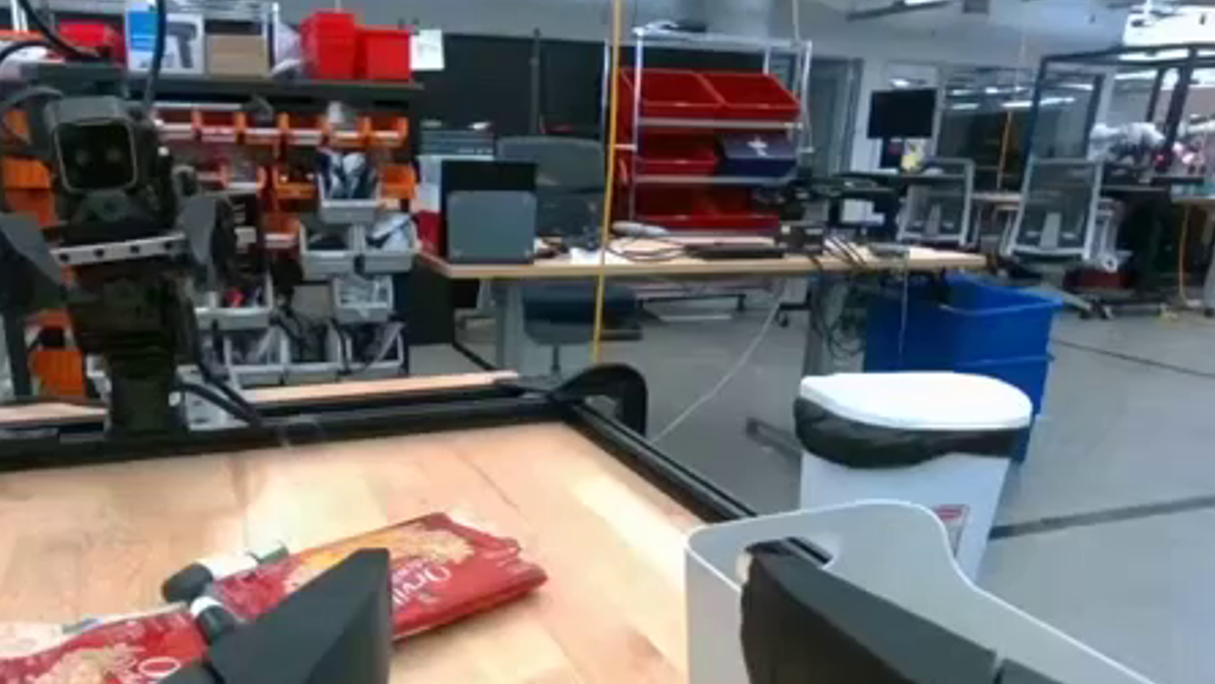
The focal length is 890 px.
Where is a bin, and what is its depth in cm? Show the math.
Location: (905, 437)
Edges: (796, 415), (1000, 484)
Size in the image = √((1000 - 796)² + (484 - 415)²) = 215 px
Physical size ≈ 41.4 cm
Distance = focal length × physical size / size in the image = 890 × 41.4 / 215 = 171.4 cm
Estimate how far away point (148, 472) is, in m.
0.666
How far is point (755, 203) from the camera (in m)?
3.650
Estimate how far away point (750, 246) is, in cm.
264.5
